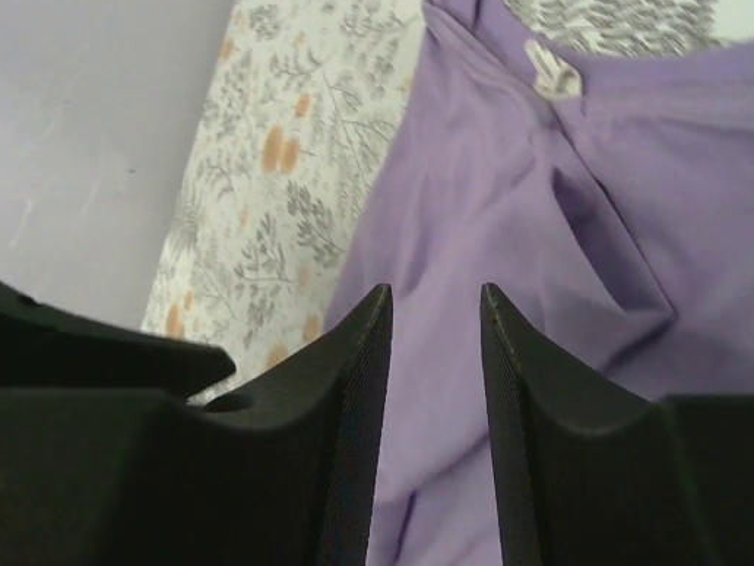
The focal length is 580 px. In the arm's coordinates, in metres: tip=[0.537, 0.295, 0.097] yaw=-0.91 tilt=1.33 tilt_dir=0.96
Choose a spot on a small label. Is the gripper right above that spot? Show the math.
Small label: at (558, 82)
Where the gripper would land: (568, 316)
Error right in the picture ≈ -0.007 m
Error up in the picture ≈ 0.094 m
Picture right, in the arm's axes = (cos(yaw), sin(yaw)) = (cos(-0.91), sin(-0.91)) = (0.614, -0.790)
Picture up, in the arm's axes = (-sin(yaw), cos(yaw)) = (0.790, 0.614)
Move = error right × picture right + error up × picture up = -0.007 × (0.614, -0.790) + 0.094 × (0.790, 0.614) = (0.070, 0.063) m
Target = tip + move = (0.537, 0.295) + (0.070, 0.063) = (0.607, 0.358) m
Distance to move = √(0.070² + 0.063²) = 0.094 m
Lined up (within 0.02 m)? 0.094 ≥ 0.02, so no
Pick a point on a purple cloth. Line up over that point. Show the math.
Purple cloth: at (694, 211)
Where the gripper would land: (568, 316)
Error right in the picture ≈ 0.036 m
Error up in the picture ≈ 0.030 m
Picture right, in the arm's axes = (cos(yaw), sin(yaw)) = (cos(-0.91), sin(-0.91)) = (0.614, -0.790)
Picture up, in the arm's axes = (-sin(yaw), cos(yaw)) = (0.790, 0.614)
Move = error right × picture right + error up × picture up = 0.036 × (0.614, -0.790) + 0.030 × (0.790, 0.614) = (0.046, -0.010) m
Target = tip + move = (0.537, 0.295) + (0.046, -0.010) = (0.583, 0.285) m
Distance to move = √(0.046² + (-0.010)²) = 0.047 m
Lined up before the move (within 0.02 m)? 0.047 ≥ 0.02, so no
